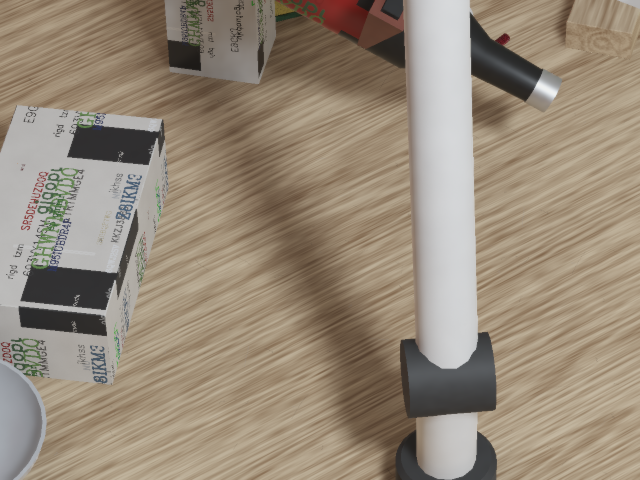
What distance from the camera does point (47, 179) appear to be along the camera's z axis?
2.186 metres

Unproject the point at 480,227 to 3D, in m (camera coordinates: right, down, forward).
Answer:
(0.127, -0.010, 2.249)

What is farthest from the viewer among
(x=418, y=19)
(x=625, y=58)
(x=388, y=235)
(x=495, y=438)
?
(x=625, y=58)

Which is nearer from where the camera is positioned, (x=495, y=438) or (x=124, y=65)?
(x=495, y=438)

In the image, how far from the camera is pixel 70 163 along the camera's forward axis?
7.214 feet

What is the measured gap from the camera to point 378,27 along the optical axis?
6.862 feet

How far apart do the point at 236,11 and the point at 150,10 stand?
0.476 ft

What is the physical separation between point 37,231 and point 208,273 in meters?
0.149

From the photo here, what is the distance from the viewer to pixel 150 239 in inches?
87.81

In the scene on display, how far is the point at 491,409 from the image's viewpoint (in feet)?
6.448

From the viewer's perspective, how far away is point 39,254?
212.9 cm

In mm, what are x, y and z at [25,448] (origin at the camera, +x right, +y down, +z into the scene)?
(-214, 152, 2073)

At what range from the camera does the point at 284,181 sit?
229.0 centimetres

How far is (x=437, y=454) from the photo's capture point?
2002 mm

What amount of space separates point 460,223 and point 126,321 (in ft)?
1.209

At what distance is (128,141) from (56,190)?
2.97 inches
